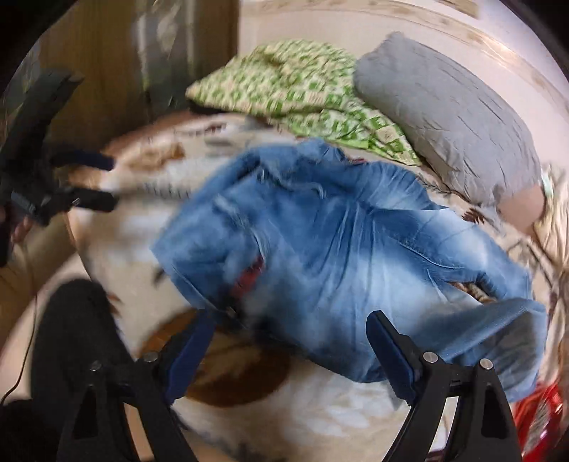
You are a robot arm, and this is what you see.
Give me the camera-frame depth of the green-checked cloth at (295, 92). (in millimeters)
455 mm.
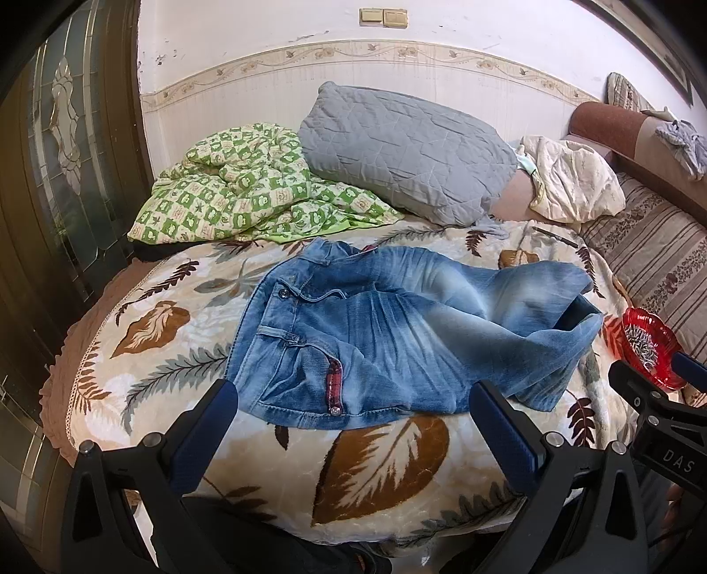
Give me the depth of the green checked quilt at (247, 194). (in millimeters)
555 mm.
